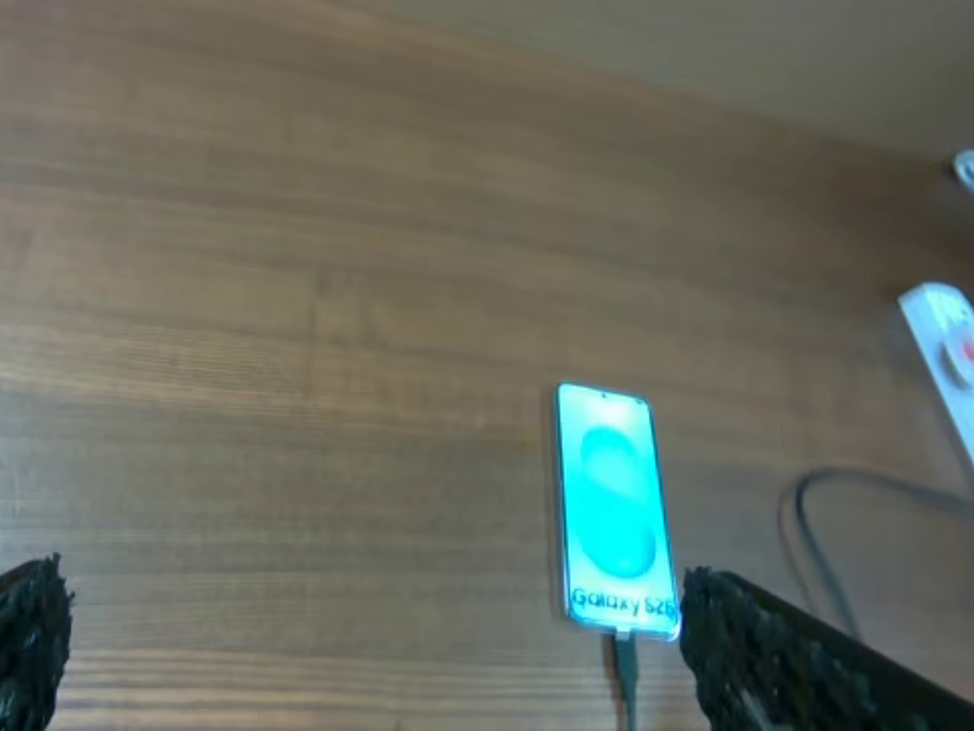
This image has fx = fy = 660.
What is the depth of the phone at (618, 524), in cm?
40.4
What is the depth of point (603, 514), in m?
0.387
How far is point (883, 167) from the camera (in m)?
0.698
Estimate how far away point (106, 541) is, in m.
0.309
